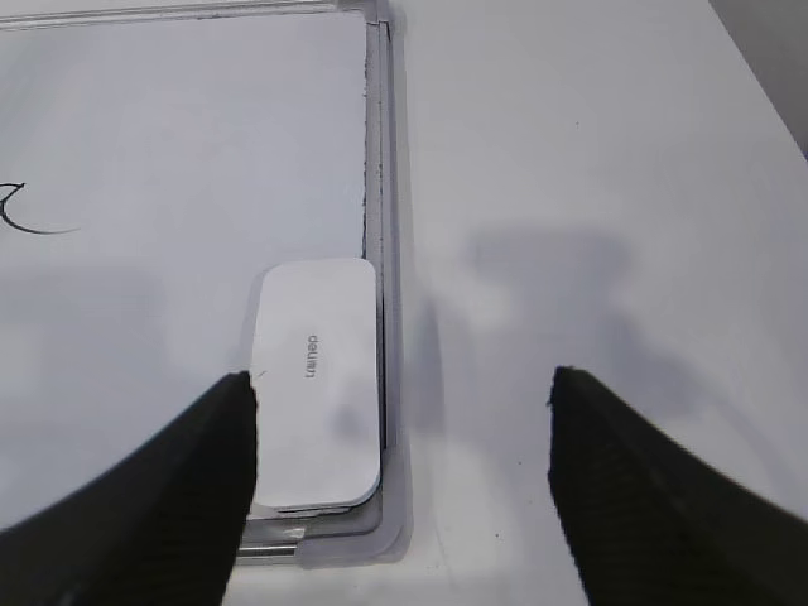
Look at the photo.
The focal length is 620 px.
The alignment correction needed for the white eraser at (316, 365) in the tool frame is 3.8 cm left and 8.6 cm down.
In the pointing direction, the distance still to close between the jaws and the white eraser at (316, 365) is 15.3 cm.
